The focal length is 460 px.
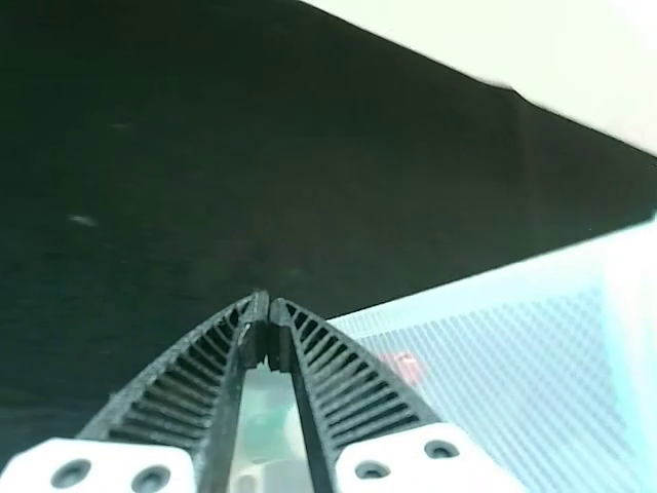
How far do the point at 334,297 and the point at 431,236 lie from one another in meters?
0.08

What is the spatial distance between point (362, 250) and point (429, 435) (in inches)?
9.60

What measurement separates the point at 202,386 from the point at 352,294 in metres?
0.21

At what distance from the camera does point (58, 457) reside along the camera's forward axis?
74 mm

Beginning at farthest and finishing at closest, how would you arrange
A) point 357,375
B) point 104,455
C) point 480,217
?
1. point 480,217
2. point 357,375
3. point 104,455

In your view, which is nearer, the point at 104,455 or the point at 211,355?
the point at 104,455

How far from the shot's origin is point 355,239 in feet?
1.07

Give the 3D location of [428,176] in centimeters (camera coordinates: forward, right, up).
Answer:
(35.0, 7.6, 5.3)

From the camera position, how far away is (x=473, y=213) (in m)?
0.33

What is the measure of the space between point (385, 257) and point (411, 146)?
10.0 cm

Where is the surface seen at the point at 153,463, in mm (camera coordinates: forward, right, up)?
(72, -27, -34)

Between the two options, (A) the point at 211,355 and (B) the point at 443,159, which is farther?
(B) the point at 443,159

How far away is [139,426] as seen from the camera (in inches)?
3.38

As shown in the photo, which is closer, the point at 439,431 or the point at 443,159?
the point at 439,431

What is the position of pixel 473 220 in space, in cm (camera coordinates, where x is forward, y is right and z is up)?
(32.5, 10.2, 1.8)

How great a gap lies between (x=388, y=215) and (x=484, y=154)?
0.303 ft

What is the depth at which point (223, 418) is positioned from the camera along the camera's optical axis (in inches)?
3.74

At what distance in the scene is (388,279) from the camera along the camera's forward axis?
12.18 inches

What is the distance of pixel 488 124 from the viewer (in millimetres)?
372

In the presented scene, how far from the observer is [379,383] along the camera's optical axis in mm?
98

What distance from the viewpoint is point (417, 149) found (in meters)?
0.36

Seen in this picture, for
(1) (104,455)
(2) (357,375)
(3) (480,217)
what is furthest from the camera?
(3) (480,217)

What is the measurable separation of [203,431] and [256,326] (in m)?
0.04
